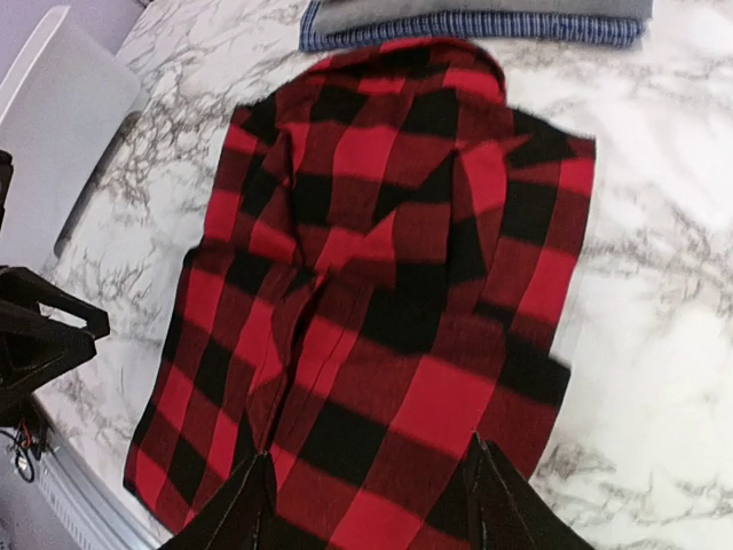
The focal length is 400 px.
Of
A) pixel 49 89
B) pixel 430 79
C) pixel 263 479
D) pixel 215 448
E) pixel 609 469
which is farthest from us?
pixel 49 89

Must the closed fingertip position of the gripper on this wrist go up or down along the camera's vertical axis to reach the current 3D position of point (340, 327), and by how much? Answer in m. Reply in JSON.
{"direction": "up", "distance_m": 0.022}

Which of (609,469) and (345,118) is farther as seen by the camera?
(345,118)

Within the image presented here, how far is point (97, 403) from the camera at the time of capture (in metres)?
0.340

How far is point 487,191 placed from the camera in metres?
0.220

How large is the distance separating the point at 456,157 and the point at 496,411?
0.486 feet

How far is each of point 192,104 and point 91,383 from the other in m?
0.327

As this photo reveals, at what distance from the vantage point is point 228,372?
235mm

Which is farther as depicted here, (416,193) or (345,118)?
(345,118)

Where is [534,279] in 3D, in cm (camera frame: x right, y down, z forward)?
(9.6, 0.4, 20.0)

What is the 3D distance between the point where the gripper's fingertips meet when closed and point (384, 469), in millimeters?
104

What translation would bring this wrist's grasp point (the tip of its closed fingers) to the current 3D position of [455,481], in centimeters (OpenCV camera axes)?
(4.6, 4.9, 7.4)

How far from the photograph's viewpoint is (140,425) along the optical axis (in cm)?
27.5

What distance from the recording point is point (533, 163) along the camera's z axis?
209 millimetres

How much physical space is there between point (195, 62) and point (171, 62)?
67 millimetres

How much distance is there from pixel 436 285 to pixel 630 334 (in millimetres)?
114

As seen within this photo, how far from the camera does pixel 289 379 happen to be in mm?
215

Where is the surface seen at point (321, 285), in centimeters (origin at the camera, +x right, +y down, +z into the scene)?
(-2.0, 0.8, 22.0)

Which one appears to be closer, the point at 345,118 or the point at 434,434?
the point at 434,434

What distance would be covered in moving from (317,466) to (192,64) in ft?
1.515

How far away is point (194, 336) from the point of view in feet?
0.905

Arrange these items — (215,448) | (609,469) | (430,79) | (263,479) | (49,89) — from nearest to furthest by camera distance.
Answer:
(263,479) → (609,469) → (215,448) → (430,79) → (49,89)

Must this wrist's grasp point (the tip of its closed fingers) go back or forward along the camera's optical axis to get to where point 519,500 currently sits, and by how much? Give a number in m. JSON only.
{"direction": "back", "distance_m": 0.029}

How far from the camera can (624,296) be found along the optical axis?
18.3cm

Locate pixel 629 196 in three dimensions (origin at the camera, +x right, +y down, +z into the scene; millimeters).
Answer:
(162, -45, 193)

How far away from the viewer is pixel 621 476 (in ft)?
0.524

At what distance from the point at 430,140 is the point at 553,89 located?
0.319 feet
